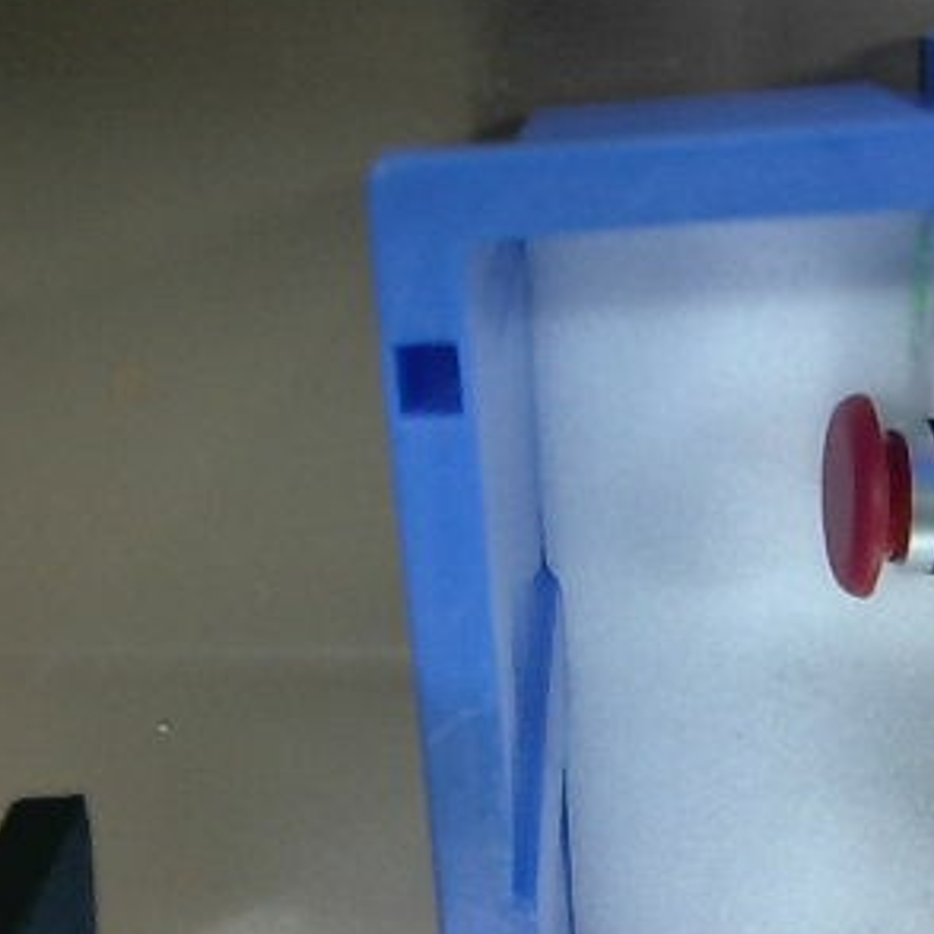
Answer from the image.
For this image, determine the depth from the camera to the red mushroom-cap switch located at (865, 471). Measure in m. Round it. 0.25 m
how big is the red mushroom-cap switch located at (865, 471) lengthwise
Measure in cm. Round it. 3 cm
